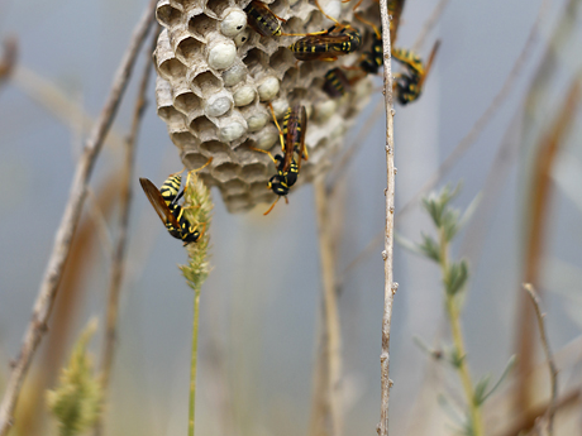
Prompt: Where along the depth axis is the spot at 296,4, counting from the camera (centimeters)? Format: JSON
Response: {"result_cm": 19.8}

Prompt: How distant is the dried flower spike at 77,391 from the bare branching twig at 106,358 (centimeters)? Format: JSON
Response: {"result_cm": 3.0}

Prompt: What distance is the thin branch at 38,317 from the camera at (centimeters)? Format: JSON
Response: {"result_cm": 19.3}

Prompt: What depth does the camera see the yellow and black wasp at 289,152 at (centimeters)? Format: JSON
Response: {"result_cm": 19.0}

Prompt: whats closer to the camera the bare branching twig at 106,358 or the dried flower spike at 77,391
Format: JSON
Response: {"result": "dried flower spike"}

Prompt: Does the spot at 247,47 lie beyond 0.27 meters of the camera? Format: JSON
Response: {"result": false}

